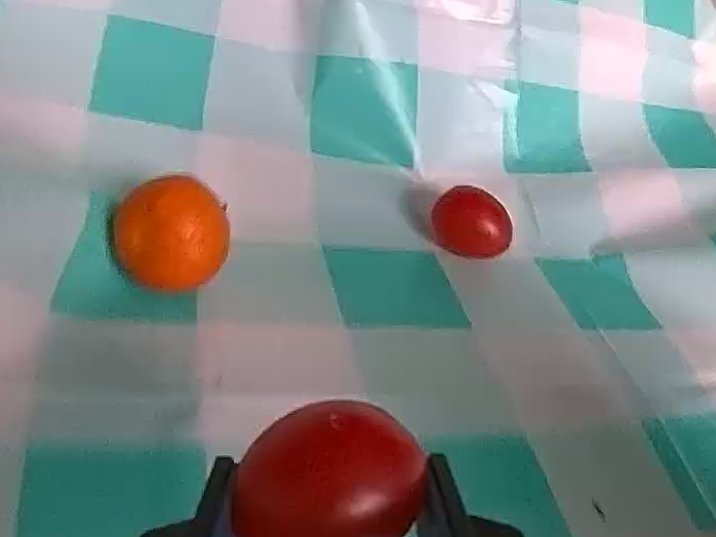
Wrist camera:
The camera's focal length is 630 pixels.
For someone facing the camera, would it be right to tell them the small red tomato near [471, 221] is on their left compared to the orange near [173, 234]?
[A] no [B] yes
B
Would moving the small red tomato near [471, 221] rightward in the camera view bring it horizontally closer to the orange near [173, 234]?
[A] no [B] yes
A
